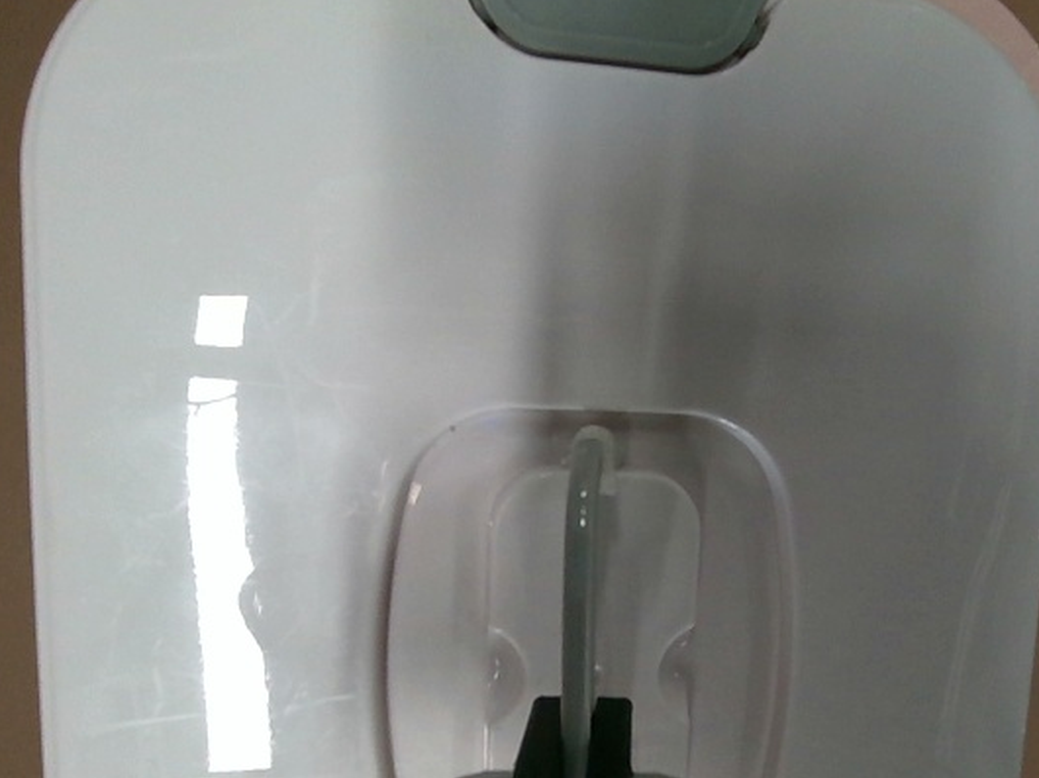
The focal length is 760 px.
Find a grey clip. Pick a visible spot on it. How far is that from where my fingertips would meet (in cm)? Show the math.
Where the fingertips would meet: pixel (579, 744), depth ≈ 16.4 cm
Grey clip: pixel (610, 18), depth ≈ 17.3 cm
Ahead = object depth - fingertip depth = 17.3 - 16.4 = 0.9 cm
Right of the fingertips ≈ 0.6 cm
Down from the fingertips ≈ -16.3 cm
Total distance = √(ahead² + right² + down²) = √(0.9² + 0.6² + (-16.3)²) = 16.3 cm
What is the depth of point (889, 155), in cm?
18.9
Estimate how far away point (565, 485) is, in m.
0.185
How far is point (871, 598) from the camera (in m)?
0.203
